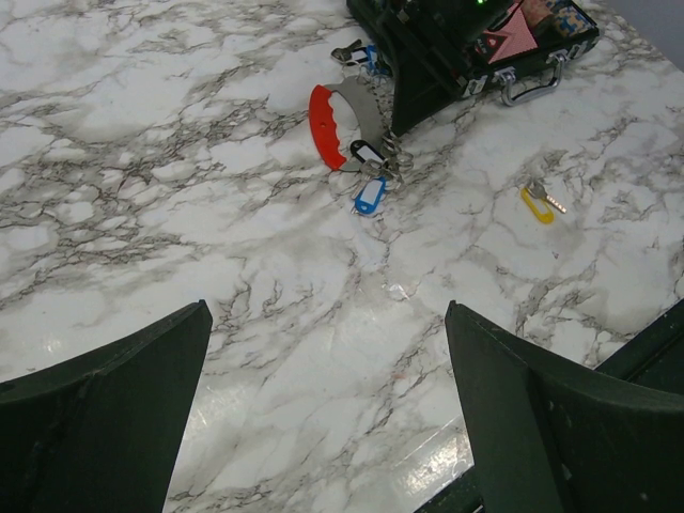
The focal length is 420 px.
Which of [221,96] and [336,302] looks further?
[221,96]

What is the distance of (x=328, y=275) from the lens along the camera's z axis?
388 millimetres

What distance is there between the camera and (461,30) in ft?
1.170

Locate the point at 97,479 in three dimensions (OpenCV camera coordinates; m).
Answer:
(-0.050, 0.044, 0.084)

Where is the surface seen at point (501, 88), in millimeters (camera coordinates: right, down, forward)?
(199, -220, 526)

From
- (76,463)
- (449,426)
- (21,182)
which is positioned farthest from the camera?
(21,182)

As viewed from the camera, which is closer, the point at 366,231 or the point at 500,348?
the point at 500,348

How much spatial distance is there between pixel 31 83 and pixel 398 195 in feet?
1.288

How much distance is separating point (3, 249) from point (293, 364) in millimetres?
264

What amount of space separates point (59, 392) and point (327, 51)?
52.1 centimetres

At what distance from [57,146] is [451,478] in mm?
465

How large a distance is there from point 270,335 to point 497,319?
21.2 centimetres

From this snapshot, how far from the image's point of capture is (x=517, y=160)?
0.487m

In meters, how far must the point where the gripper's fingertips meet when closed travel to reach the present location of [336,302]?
0.229

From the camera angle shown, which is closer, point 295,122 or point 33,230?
point 33,230

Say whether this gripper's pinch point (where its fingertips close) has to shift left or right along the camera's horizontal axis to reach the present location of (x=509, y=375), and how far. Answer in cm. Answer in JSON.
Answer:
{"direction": "right", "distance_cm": 4.4}

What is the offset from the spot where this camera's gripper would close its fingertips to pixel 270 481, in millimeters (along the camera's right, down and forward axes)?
(-49, 146, 162)

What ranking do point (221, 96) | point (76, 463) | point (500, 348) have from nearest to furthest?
point (76, 463)
point (500, 348)
point (221, 96)

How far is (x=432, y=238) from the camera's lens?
423 millimetres

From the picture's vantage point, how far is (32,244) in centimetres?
35.6

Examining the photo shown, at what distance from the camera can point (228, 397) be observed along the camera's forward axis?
33.1 centimetres

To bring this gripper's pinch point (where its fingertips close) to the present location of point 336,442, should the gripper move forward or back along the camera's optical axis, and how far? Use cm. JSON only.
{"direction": "forward", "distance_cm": 18.0}

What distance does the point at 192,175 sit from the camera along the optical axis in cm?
40.9

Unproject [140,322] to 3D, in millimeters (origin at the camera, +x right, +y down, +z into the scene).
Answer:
(-169, 50, 343)

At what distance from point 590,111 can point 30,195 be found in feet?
2.118

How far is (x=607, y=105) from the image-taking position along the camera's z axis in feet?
1.825

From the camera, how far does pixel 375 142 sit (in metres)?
0.462
